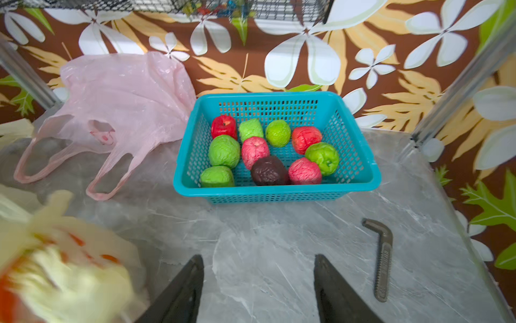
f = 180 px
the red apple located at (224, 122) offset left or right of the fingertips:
Left: 3.2 inches.
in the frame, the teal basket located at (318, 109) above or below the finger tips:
Above.
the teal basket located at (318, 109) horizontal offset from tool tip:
Right: 6.1 inches.
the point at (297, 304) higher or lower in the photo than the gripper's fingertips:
Lower.
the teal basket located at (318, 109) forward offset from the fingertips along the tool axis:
16.3 inches.
